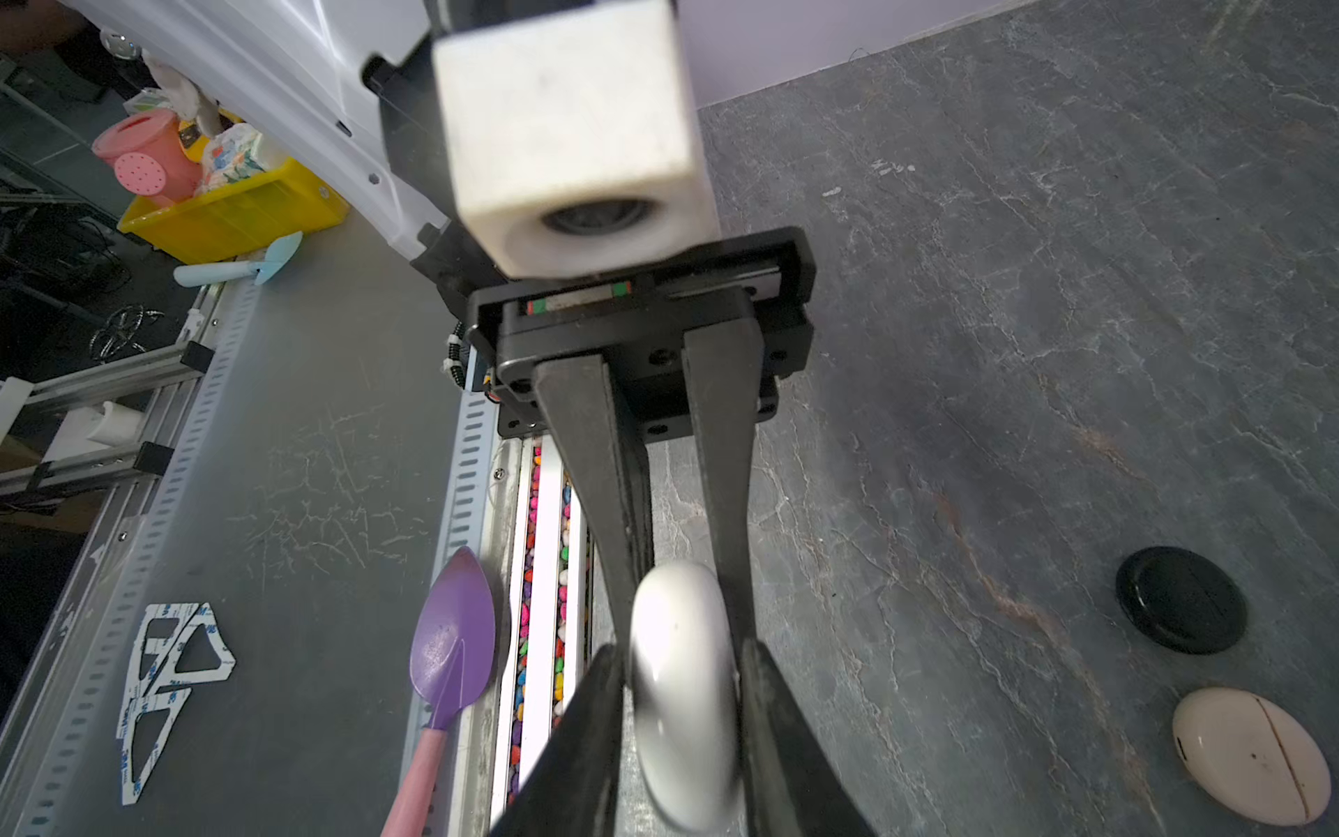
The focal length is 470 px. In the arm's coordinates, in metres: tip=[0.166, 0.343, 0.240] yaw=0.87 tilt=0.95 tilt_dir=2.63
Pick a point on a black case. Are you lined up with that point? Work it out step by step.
Black case: pixel (1181, 600)
Going straight down, the gripper lands at: (671, 670)
Offset right in the image: about 0.215 m
Offset up in the image: about 0.021 m
Image right, in the arm's axes = (cos(yaw), sin(yaw)) = (cos(0.87), sin(0.87)) = (0.645, 0.764)
Image up, in the arm's axes = (-sin(yaw), cos(yaw)) = (-0.764, 0.645)
Move = offset right * image right + offset up * image up = 0.215 * (0.645, 0.764) + 0.021 * (-0.764, 0.645) = (0.123, 0.178) m
Goal = tip + move = (0.166, 0.343) + (0.123, 0.178) = (0.289, 0.521) m
Distance to move = sqrt(0.123^2 + 0.178^2) = 0.216 m
Lined up (within 0.02 m)? 0.216 >= 0.02, so no
